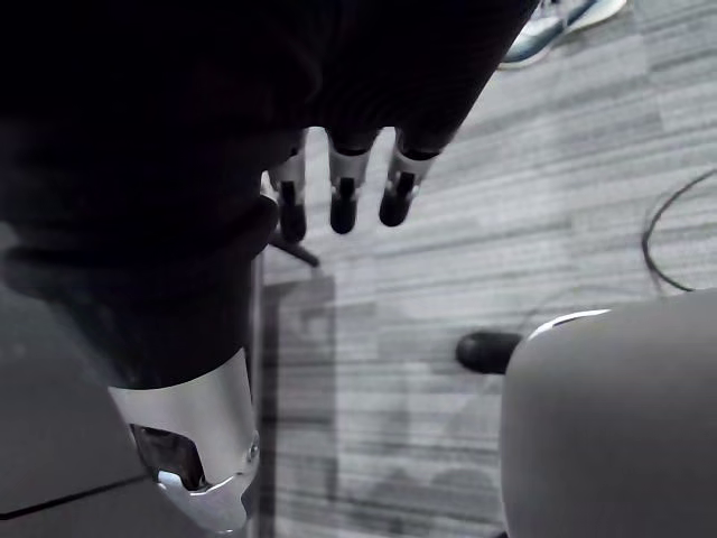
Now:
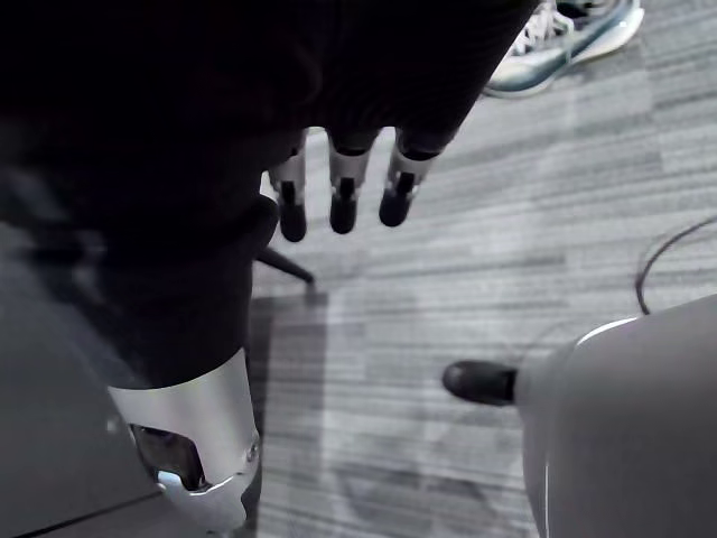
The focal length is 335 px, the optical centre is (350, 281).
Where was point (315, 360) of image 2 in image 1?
[325, 343]
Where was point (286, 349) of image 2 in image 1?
[294, 334]
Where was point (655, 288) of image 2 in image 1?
[663, 245]
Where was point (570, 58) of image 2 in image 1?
[567, 26]
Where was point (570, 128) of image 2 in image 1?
[569, 95]
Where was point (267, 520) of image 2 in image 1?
[282, 505]
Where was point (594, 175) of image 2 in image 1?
[595, 139]
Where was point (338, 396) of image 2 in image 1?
[350, 376]
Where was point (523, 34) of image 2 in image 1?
hidden
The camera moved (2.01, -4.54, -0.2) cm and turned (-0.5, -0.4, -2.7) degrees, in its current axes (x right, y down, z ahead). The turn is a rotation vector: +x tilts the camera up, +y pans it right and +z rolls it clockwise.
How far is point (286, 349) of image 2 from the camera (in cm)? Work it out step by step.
Same point in image 1: (294, 334)
Lens distortion: small
Corrected for the turn = (294, 334) rotated by (0.5, 0.4, 2.7) degrees = (294, 328)
Shift in y = 328 − 349 = -21 px
Pixels from centre = 328 − 281 = 47 px
Depth = (focal length × move down − pixels from centre × move ahead) ÷ shift = (335 × (-4.54) − 47 × (-0.2)) ÷ (-21) = (-1520.9 − (-9.4)) ÷ (-21) = -1511.5 ÷ (-21) = 72.0 cm
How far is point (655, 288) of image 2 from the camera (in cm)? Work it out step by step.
Same point in image 1: (663, 245)
Lens distortion: small
Corrected for the turn = (663, 245) rotated by (0.5, 0.4, 2.7) degrees = (669, 257)
Shift in y = 257 − 288 = -31 px
Pixels from centre = 257 − 281 = -24 px
Depth = (focal length × move down − pixels from centre × move ahead) ÷ shift = (335 × (-4.54) − (-24) × (-0.2)) ÷ (-31) = (-1520.9 − 4.8) ÷ (-31) = -1525.7 ÷ (-31) = 49.2 cm
